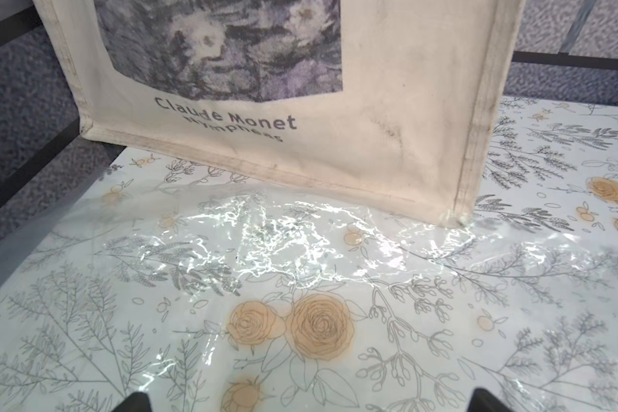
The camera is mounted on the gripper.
> How far to the side of the end effector does the tote bag at (x=387, y=87) lie? In millimetres, please.
Right by 50 mm
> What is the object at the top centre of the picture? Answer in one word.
Bag
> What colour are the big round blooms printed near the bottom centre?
They are a soft orange.
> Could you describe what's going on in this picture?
A cream fabric bag with a Claude Monet print stands on a surface covered in a white, floral-patterned sheet. Glare shines off the clear, wrinkled plastic on the covering, and grey panels with dark gaps between them are visible behind. Two dark tips poke in at the bottom edge, probably the gripper's fingers.
